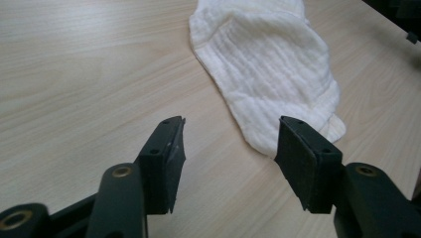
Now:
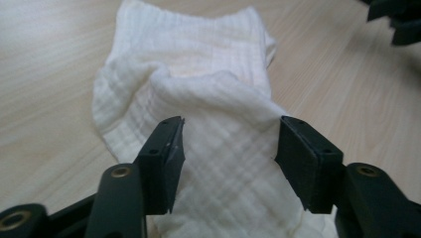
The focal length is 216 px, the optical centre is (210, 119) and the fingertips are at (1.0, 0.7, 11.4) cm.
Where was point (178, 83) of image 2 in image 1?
[253, 15]
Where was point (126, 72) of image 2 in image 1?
[218, 11]
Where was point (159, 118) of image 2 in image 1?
[236, 40]
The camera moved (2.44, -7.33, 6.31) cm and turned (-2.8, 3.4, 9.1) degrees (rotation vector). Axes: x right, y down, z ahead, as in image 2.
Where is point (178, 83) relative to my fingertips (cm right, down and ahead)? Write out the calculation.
Match in image 1: (253, 15)
Lens distortion: small
Corrected for the turn = (253, 15) rotated by (2.8, -3.4, -9.1) degrees = (223, -2)
Disparity in y = -2 - 83 = -85 px
Pixels from centre = -2 - 119 = -121 px
Depth = (focal length * move down - pixels from centre * move ahead) / disparity = (216 * (-7.33) - (-121) * 6.31) / (-85) = (-1583.28 - (-763.51)) / (-85) = -819.77 / (-85) = 9.6 cm
Right of the camera = (x - centre x) * depth / focal length = (178 - 210) * 9.6 / 216 = -1.4 cm
Down from the camera = (y - centre y) * depth / focal length = (83 - 119) * 9.6 / 216 = -1.6 cm
From the fingertips = (right, down, depth) - fingertips = (-1.4, -1.6, 9.6) - (1.0, 0.7, 11.4) = (-2.4, -2.3, -1.8) cm
Between the fingers? no
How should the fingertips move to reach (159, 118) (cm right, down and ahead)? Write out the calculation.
Match in image 1: (236, 40)
Lens distortion: small
Corrected for the turn = (236, 40) rotated by (2.8, -3.4, -9.1) degrees = (210, 26)
Disparity in y = 26 - 118 = -92 px
Pixels from centre = 26 - 119 = -93 px
Depth = (focal length * move down - pixels from centre * move ahead) / disparity = (216 * (-7.33) - (-93) * 6.31) / (-92) = (-1583.28 - (-586.83)) / (-92) = -996.45 / (-92) = 10.8 cm
Right of the camera = (x - centre x) * depth / focal length = (159 - 210) * 10.8 / 216 = -2.6 cm
Down from the camera = (y - centre y) * depth / focal length = (118 - 119) * 10.8 / 216 = -0.1 cm
From the fingertips = (right, down, depth) - fingertips = (-2.6, -0.1, 10.8) - (1.0, 0.7, 11.4) = (-3.6, -0.8, -0.6) cm
Between the fingers? maybe
